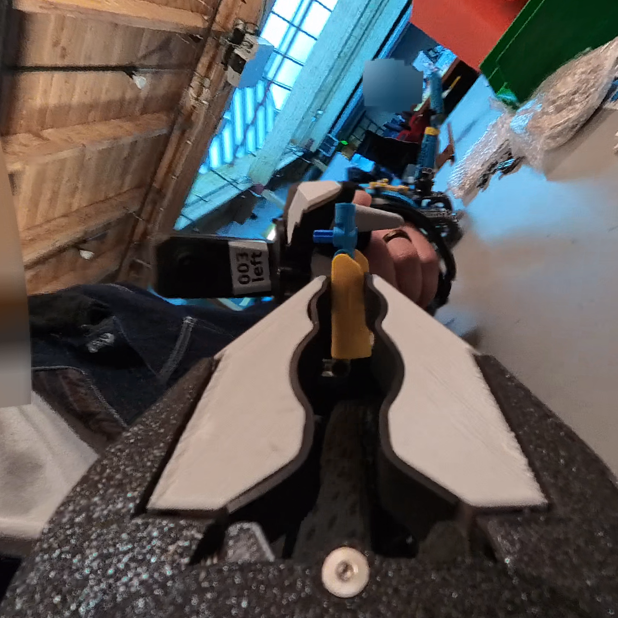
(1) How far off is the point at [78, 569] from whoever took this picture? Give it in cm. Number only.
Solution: 5.8
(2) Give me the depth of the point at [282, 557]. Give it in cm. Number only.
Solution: 33.2
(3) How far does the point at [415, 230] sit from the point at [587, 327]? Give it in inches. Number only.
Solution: 5.3
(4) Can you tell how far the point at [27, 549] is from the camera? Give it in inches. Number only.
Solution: 10.9
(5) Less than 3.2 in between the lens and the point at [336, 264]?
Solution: No
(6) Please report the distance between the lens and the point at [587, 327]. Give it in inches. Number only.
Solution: 8.0
